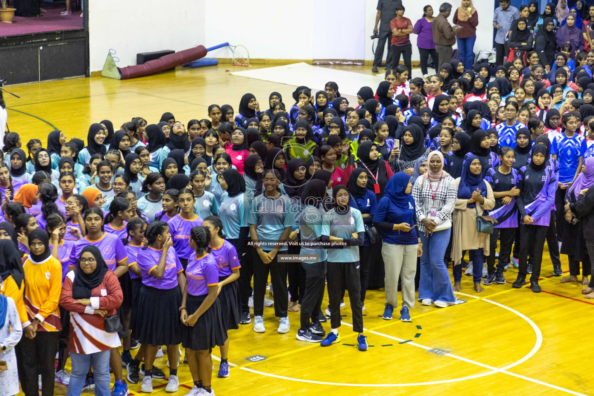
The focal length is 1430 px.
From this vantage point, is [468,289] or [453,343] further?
[468,289]

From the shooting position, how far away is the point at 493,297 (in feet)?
56.6

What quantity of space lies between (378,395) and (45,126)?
18.3 meters

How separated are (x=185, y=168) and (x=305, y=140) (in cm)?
226

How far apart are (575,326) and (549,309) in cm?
91

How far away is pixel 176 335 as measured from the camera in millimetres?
12430

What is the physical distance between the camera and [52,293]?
1162cm

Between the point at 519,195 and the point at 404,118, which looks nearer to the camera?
the point at 519,195

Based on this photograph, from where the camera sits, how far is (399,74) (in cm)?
2645

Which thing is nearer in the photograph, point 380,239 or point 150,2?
point 380,239

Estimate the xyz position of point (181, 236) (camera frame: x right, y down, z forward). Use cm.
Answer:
(-111, 37, 1371)

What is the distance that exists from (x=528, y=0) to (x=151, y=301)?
1173 inches

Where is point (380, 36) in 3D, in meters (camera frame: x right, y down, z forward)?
(2.47, -4.80, 42.34)

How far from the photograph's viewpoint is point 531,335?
1523cm

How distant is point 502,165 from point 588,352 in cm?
375

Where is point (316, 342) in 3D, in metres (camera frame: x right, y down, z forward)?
(0.21, 1.49, 14.77)

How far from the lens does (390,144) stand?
18859 mm

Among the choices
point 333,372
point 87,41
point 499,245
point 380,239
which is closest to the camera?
point 333,372

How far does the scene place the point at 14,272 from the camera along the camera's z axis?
37.3 feet

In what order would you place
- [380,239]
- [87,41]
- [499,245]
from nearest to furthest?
[380,239] → [499,245] → [87,41]

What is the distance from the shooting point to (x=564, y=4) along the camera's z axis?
1412 inches

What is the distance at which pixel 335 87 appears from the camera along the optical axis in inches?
977

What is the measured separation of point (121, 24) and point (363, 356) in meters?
28.6
